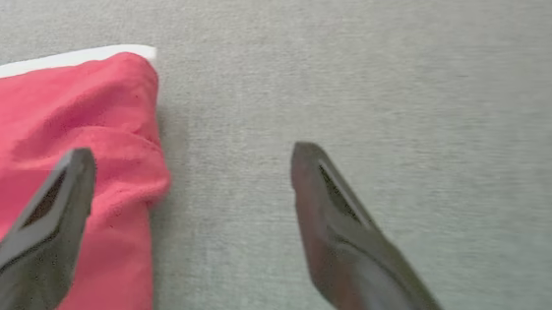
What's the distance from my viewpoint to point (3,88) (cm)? Close to 22.4 centimeters.
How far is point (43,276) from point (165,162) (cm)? About 17.1 centimeters, straight-line.
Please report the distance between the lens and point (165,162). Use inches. About 9.8 inches.
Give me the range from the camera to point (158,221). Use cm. 22.8 centimeters or so.
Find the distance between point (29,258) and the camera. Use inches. Looks like 3.0 inches.
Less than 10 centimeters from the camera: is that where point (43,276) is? Yes.
